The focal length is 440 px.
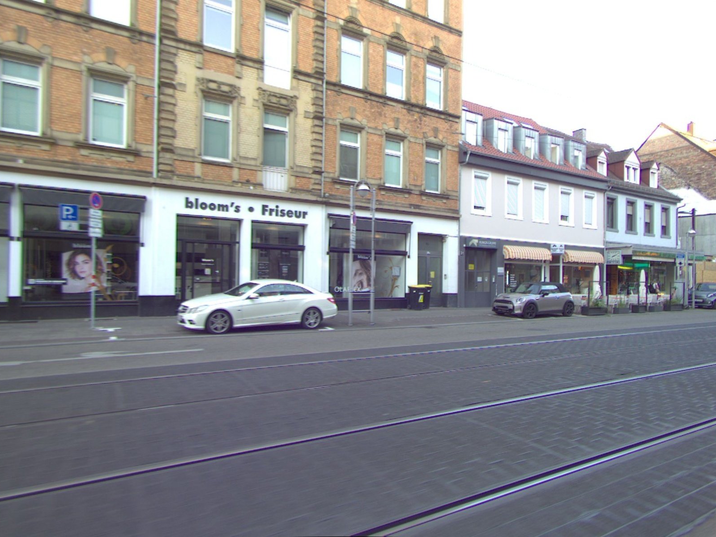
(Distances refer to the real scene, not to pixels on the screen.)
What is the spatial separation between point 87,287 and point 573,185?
25645 millimetres

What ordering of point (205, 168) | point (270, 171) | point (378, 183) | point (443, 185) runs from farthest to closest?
point (443, 185), point (378, 183), point (270, 171), point (205, 168)

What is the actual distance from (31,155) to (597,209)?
28.9 metres

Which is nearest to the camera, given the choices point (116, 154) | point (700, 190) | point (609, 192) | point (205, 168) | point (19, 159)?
point (19, 159)

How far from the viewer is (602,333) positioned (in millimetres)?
11435

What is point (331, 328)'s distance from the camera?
1292cm

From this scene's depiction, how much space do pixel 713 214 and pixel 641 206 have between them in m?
12.2

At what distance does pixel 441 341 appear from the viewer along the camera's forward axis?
31.1 ft

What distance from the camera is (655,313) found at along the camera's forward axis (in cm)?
2020

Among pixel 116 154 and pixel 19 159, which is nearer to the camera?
pixel 19 159

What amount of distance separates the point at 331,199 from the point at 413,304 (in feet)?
19.1

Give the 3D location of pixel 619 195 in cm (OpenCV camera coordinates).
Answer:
(1717, -462, 2939)

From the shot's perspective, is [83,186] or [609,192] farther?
[609,192]

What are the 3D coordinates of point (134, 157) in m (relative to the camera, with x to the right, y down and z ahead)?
(-7.32, -3.49, 14.23)

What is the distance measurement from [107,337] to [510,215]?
790 inches

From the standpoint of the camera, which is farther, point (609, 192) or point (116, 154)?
point (609, 192)

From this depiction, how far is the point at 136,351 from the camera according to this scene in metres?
8.24

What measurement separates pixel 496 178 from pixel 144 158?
665 inches

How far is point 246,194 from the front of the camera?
16.0m

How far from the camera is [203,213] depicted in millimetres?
15140

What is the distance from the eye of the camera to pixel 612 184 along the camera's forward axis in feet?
92.6

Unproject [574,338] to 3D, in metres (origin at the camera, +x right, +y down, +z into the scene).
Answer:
(5.05, 1.57, 10.41)

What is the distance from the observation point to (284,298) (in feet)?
41.4
